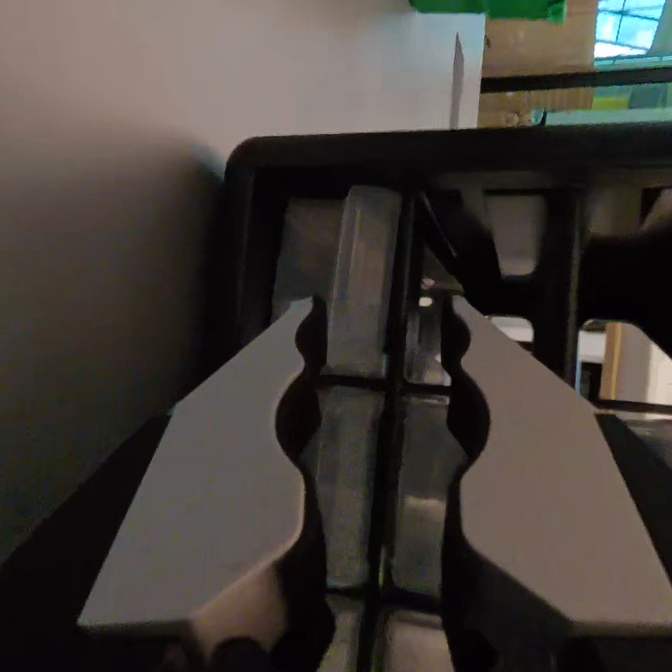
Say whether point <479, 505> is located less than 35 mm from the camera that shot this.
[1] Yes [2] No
2
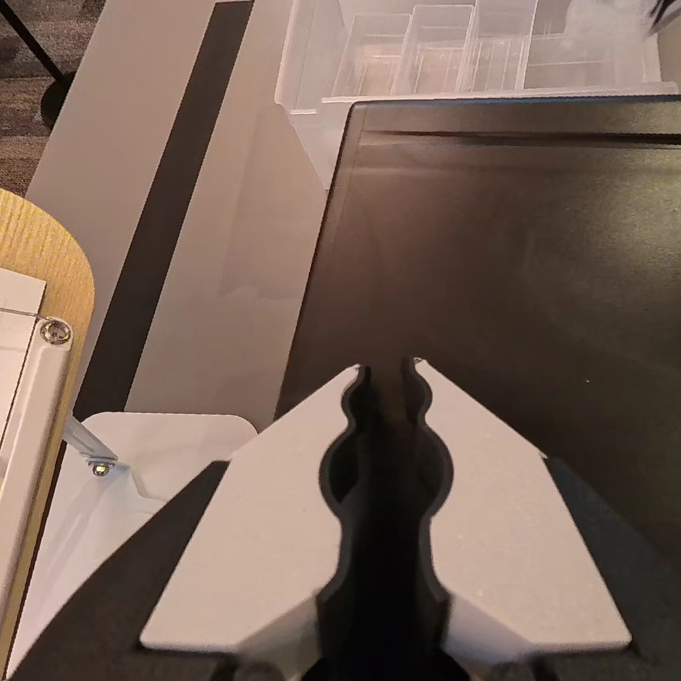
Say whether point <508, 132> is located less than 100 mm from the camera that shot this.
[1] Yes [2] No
2
